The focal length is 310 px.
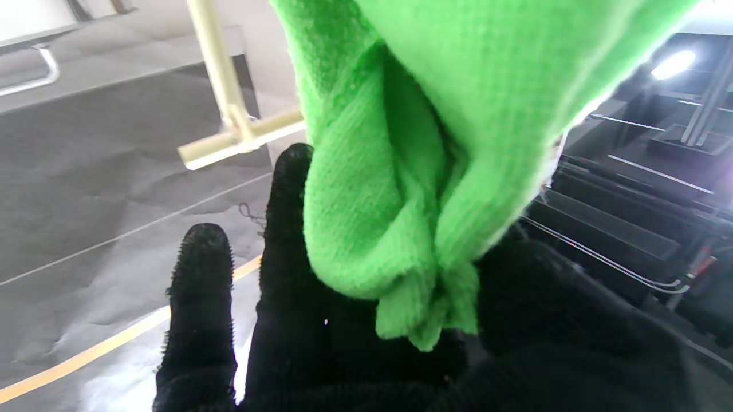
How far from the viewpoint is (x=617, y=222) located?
237.8cm

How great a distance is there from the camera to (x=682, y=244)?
2134 millimetres

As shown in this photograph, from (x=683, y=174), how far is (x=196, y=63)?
3.615 meters

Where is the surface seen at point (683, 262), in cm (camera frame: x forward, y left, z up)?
(208.3, -221.2, -35.2)

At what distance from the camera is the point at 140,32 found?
349mm

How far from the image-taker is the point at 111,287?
1.400 feet

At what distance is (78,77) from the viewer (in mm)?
335

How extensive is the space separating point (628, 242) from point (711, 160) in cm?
123.1

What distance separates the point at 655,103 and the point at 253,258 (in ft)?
14.796

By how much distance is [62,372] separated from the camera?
1.405ft

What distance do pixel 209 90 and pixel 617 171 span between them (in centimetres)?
359.4

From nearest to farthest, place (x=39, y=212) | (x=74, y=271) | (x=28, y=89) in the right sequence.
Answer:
(x=28, y=89)
(x=39, y=212)
(x=74, y=271)

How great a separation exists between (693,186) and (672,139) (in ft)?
2.306

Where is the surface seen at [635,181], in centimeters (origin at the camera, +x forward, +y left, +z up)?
(268.4, -241.6, 25.1)

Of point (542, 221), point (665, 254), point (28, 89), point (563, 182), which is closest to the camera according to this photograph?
point (28, 89)

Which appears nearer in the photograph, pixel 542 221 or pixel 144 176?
pixel 144 176

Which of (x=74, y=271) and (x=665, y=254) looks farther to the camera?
(x=665, y=254)

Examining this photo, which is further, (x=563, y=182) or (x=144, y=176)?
(x=563, y=182)

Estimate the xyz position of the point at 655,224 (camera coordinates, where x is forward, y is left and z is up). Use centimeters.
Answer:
(230.9, -223.4, -10.1)

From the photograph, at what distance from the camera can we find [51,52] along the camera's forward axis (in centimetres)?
31.8

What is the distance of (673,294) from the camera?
204.0cm

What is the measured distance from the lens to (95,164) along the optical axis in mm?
372

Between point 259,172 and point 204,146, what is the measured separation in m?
0.286
